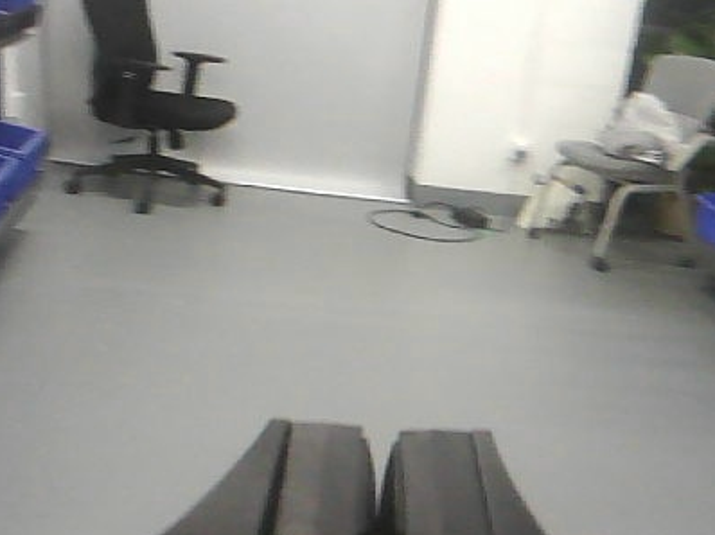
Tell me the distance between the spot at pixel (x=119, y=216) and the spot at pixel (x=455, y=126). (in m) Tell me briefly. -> Straight line: 1.58 m.
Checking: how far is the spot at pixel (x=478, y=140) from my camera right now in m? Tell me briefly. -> About 4.13 m.
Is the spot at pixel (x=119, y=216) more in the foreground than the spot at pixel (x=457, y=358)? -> No.
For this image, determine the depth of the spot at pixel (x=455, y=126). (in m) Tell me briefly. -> It's roughly 4.12 m from the lens.
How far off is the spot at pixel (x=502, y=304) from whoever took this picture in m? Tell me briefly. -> Close to 3.10 m.
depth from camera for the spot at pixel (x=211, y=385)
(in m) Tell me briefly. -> Around 2.24 m.
